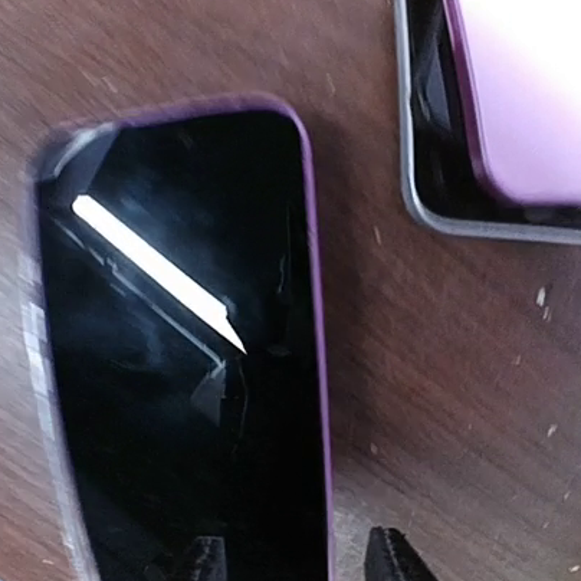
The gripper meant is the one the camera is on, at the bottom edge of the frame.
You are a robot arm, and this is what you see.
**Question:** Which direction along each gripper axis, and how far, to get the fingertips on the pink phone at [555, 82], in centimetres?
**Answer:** right: 7.0, up: 9.5, forward: 5.9

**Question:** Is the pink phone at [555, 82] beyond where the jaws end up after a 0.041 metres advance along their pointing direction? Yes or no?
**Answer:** yes

